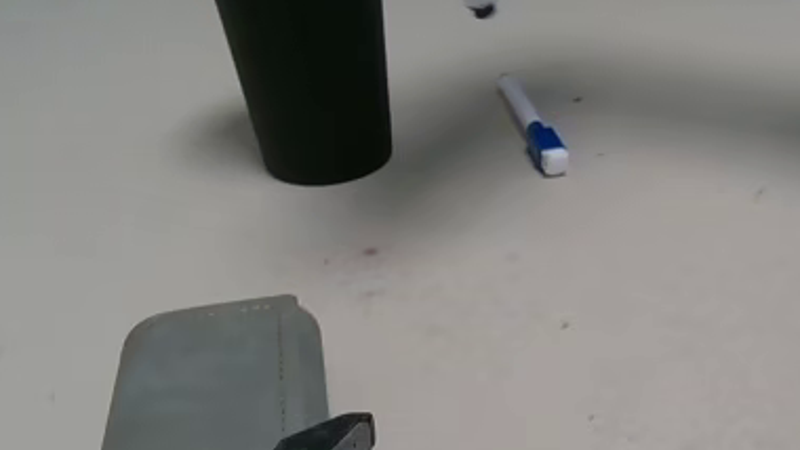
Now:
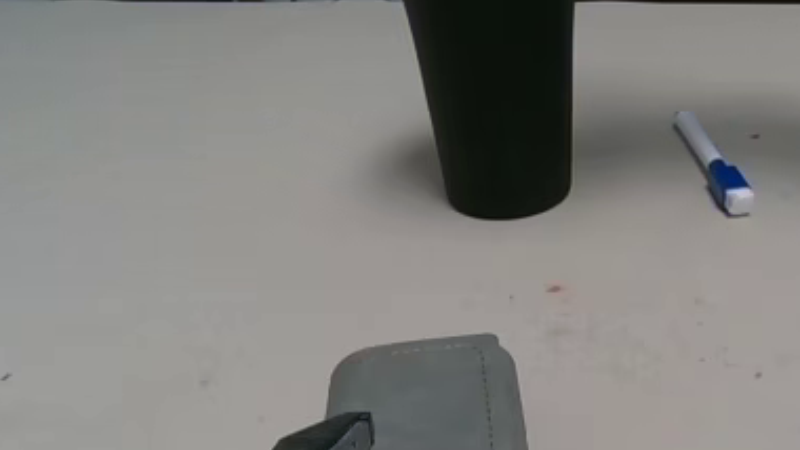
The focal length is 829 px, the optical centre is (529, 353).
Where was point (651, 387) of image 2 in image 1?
[460, 343]
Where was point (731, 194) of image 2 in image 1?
[546, 154]
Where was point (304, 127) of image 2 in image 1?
[115, 95]
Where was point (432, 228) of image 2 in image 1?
[245, 197]
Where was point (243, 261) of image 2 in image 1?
[40, 235]
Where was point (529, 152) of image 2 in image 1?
[343, 115]
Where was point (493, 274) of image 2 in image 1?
[308, 239]
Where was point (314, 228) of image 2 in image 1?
[121, 198]
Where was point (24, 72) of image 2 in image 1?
out of view
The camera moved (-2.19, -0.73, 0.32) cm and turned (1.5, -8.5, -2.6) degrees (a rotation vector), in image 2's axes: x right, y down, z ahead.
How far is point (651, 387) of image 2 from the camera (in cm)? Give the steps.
In image 1: (460, 343)
Lens distortion: small
Without the rotation = (460, 343) rotated by (-1.5, 8.5, 2.6) degrees = (583, 364)
Parallax in x = 583 − 651 = -68 px
Pixels from centre = 583 − 529 = 54 px
Depth = (focal length × move right − pixels from centre × move ahead) ÷ parallax = (829 × (-2.19) − 54 × 0.32) ÷ (-68) = (-1815.51 − 17.28) ÷ (-68) = -1832.79 ÷ (-68) = 27.0 cm
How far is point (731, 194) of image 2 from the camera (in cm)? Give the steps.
In image 1: (546, 154)
Lens distortion: small
Without the rotation = (546, 154) rotated by (-1.5, 8.5, 2.6) degrees = (678, 178)
Parallax in x = 678 − 731 = -53 px
Pixels from centre = 678 − 529 = 149 px
Depth = (focal length × move right − pixels from centre × move ahead) ÷ parallax = (829 × (-2.19) − 149 × 0.32) ÷ (-53) = (-1815.51 − 47.68) ÷ (-53) = -1863.19 ÷ (-53) = 35.2 cm
